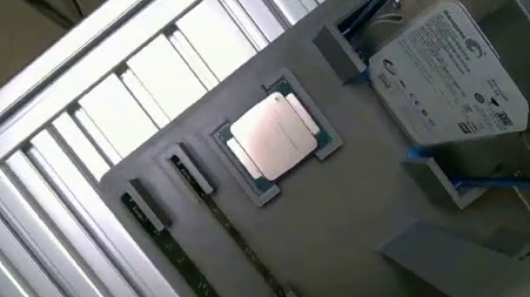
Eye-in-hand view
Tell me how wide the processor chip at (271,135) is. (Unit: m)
0.043 m
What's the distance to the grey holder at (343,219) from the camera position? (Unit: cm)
29.0 cm
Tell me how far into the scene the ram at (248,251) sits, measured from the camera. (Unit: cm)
29.2 cm
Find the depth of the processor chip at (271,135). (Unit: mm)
272 mm
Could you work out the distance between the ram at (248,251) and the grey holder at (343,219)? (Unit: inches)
2.5 in
